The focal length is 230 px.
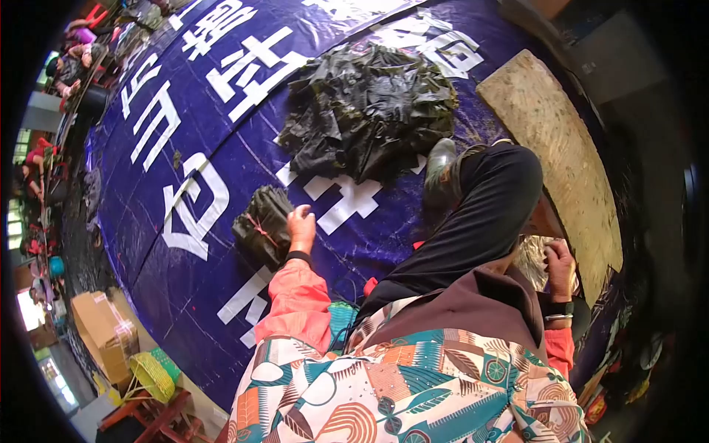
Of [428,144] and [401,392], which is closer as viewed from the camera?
[401,392]

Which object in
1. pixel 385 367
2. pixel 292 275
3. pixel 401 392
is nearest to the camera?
pixel 401 392

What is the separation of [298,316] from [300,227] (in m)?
0.251

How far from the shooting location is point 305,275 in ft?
1.407

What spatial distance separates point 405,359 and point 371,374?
0.032 m

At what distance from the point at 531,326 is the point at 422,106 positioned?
0.671 meters

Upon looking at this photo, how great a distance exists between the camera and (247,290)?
75.7 cm

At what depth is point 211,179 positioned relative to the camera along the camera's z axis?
73.3 cm

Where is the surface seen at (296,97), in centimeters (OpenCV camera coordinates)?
(-21.9, -45.4, 72.1)

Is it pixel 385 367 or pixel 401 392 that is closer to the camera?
pixel 401 392

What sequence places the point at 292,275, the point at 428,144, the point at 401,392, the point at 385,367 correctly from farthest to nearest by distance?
the point at 428,144
the point at 292,275
the point at 385,367
the point at 401,392

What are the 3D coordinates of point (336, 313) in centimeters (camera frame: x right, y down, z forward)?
(-6.1, 28.6, 66.3)

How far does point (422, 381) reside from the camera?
13.5 cm

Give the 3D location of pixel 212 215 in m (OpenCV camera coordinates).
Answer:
(-0.547, -0.025, 0.744)

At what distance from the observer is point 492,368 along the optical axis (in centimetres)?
14.5

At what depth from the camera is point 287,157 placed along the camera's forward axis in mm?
738

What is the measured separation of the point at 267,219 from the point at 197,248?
410mm

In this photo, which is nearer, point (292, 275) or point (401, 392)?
point (401, 392)

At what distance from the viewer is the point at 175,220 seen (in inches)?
29.51

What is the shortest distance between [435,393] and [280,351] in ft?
0.542

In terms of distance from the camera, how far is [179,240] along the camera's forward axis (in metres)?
0.752

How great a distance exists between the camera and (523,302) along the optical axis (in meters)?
0.218

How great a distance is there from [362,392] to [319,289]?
287 mm
